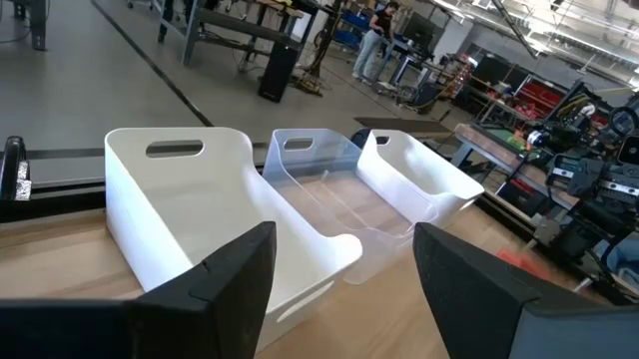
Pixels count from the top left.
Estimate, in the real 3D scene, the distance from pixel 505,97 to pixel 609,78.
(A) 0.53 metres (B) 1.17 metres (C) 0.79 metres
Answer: (B) 1.17 metres
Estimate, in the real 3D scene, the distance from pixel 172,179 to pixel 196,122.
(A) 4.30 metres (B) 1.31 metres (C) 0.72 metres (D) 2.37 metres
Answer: (D) 2.37 metres
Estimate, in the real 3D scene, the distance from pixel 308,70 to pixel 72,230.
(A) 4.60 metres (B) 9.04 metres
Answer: (A) 4.60 metres
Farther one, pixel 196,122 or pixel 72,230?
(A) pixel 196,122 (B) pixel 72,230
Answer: (A) pixel 196,122
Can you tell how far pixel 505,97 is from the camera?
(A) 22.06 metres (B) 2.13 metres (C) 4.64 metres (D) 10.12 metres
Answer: (C) 4.64 metres
